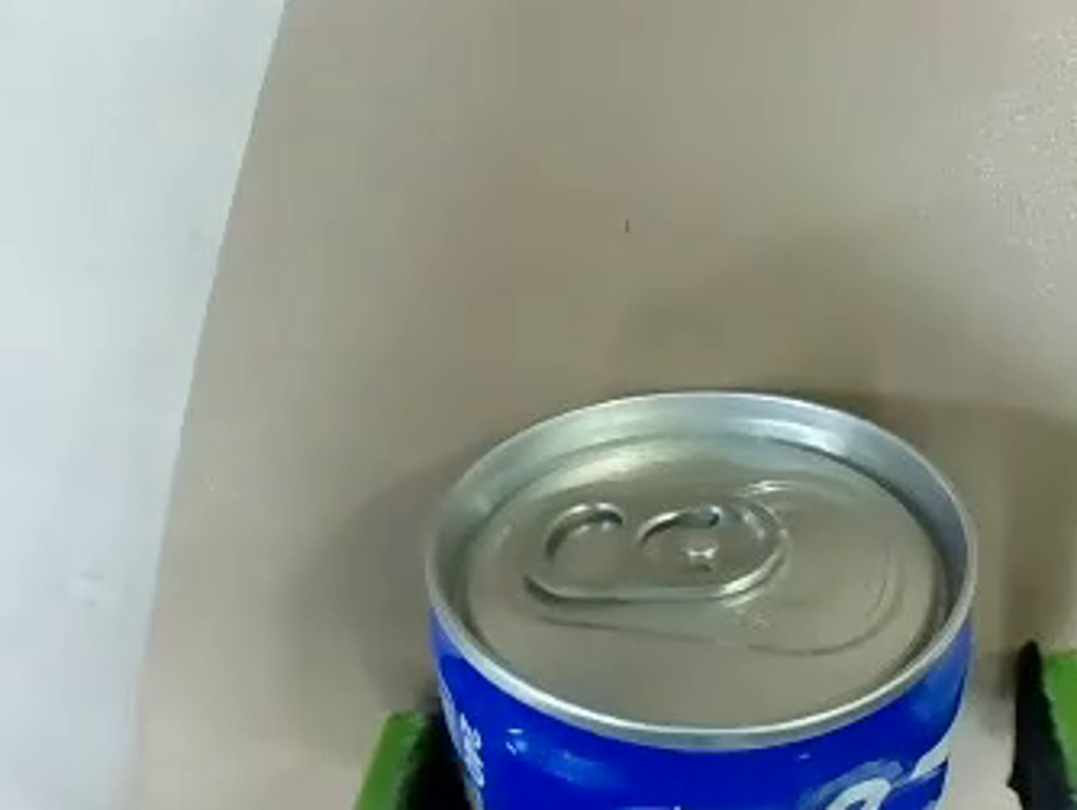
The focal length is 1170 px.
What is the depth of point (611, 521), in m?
0.113
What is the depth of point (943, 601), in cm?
10.6
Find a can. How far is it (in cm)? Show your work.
Location: (704, 595)
Edges: (467, 775), (949, 743)
Span in pixels = √((949 - 467)² + (775 - 743)²) = 483 px
Physical span ≈ 4.6 cm
Distance from the camera = focal length · physical span / span in pixels = 1170 · 4.6 / 483 = 11.1 cm
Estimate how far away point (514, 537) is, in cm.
11.2
